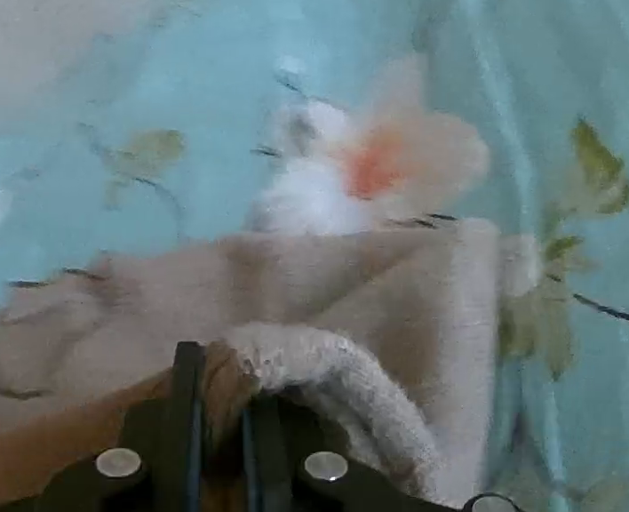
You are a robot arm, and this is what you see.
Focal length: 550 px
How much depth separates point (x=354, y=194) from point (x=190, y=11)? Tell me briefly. Relative to point (x=354, y=194), point (x=190, y=11) is further back by 10.7 centimeters.
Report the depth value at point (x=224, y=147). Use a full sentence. Relative to the camera, point (x=224, y=147) sits at a depth of 27.0 centimeters.
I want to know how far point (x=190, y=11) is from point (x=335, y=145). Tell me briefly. From point (x=190, y=11) to point (x=335, y=145) it is 17.1 centimeters.
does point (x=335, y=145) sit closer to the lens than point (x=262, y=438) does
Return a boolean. False
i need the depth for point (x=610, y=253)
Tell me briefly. Measured from the camera, point (x=610, y=253) is 13.5 centimeters away.
